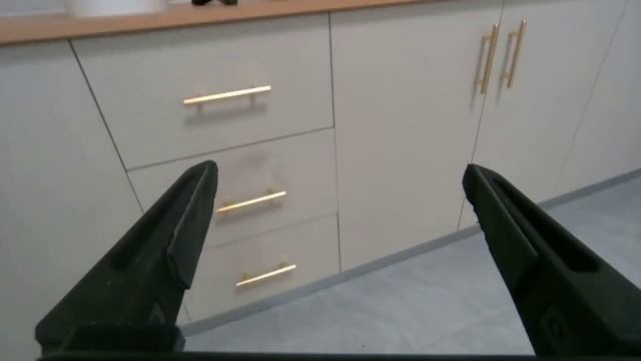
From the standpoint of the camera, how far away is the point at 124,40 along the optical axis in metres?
0.47

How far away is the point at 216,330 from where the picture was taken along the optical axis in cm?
87.4

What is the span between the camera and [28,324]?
68.0cm

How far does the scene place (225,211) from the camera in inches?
27.72

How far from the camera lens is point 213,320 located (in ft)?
2.86

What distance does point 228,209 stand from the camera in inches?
27.67
